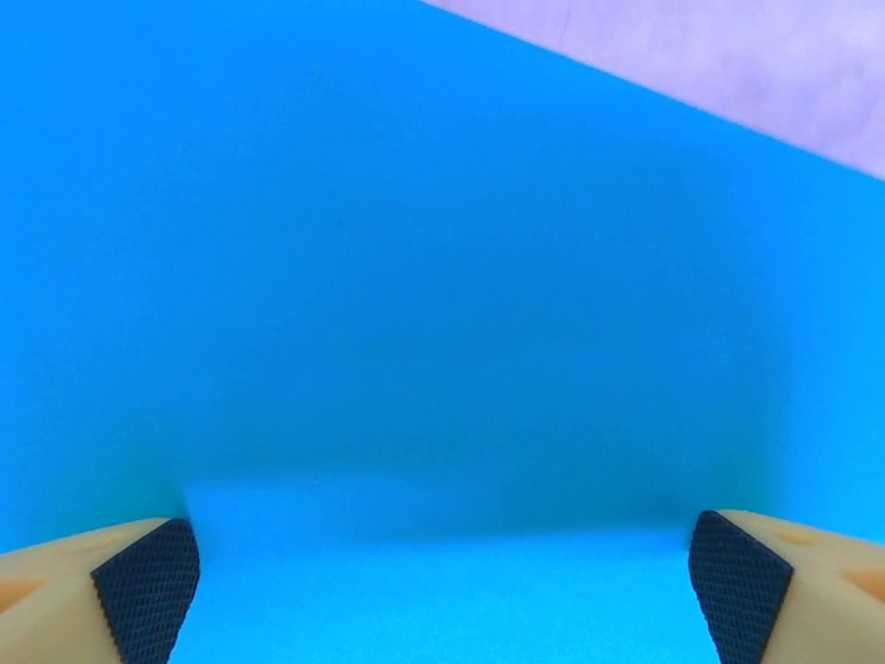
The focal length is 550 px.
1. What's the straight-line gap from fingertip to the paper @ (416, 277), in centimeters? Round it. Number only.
5
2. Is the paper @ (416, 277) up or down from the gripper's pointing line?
up
